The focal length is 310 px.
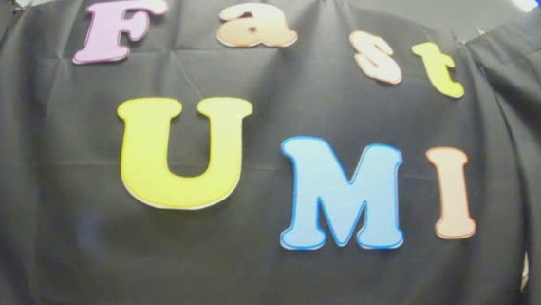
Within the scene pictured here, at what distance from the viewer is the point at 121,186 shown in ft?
2.222

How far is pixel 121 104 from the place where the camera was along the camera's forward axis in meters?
0.750

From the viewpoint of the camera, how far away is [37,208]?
1.993 feet

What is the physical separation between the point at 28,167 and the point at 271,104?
27.69 inches

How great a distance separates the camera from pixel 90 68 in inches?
30.52

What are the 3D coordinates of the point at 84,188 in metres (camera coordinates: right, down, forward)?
(-0.463, 0.090, 0.655)

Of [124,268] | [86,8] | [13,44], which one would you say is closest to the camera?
[124,268]

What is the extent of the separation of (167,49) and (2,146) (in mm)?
591

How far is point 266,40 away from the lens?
934mm

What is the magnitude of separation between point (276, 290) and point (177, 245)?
28.2 centimetres

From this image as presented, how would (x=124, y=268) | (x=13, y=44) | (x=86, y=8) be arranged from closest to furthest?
(x=124, y=268), (x=13, y=44), (x=86, y=8)

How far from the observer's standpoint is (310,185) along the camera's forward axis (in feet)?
2.560

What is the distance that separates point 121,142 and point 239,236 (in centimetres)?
40.9

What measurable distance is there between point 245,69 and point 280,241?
0.547 metres

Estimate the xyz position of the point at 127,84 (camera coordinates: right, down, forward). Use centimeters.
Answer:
(-38.3, -23.8, 78.0)

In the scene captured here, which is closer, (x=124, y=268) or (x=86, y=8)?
(x=124, y=268)

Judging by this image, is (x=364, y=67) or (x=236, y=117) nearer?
(x=236, y=117)

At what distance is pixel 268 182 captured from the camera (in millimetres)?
760

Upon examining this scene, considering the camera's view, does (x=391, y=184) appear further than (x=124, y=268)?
Yes

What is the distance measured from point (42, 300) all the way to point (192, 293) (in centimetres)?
42.4

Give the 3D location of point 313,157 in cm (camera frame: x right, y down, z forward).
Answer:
(11.5, 1.1, 80.3)

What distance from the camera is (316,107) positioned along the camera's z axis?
2.842 ft

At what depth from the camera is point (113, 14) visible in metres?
0.877
